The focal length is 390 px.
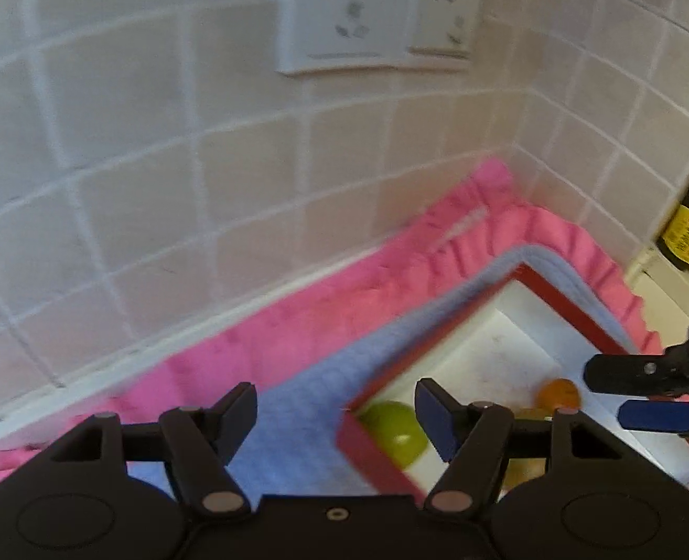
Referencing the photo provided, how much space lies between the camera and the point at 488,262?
404 millimetres

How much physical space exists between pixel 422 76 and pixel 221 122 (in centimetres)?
16.0

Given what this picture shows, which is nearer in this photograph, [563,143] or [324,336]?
[324,336]

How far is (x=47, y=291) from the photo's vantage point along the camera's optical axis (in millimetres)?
193

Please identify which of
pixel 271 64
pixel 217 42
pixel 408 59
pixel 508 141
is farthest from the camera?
pixel 508 141

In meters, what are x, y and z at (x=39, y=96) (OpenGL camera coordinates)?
(-0.140, 0.087, -0.126)

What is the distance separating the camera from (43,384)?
0.229 m

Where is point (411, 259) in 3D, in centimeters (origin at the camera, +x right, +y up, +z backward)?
(6.4, 2.0, -37.1)

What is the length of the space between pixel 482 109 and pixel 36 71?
358 millimetres

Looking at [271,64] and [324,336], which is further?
[324,336]

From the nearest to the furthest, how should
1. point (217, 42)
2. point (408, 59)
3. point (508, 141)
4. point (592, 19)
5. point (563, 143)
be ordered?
1. point (217, 42)
2. point (408, 59)
3. point (592, 19)
4. point (563, 143)
5. point (508, 141)

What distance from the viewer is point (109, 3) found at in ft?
0.393

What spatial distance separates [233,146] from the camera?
0.220 meters

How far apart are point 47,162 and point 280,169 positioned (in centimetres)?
14.9

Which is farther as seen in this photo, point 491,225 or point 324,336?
point 491,225

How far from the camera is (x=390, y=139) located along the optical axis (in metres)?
0.298

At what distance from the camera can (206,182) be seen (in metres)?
0.225

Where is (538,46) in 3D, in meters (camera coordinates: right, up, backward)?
(0.203, 0.244, -0.321)

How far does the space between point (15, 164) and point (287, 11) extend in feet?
0.529

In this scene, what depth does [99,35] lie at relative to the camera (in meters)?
0.127

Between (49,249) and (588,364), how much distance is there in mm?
291

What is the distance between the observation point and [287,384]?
0.967 feet

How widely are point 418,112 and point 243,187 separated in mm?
154
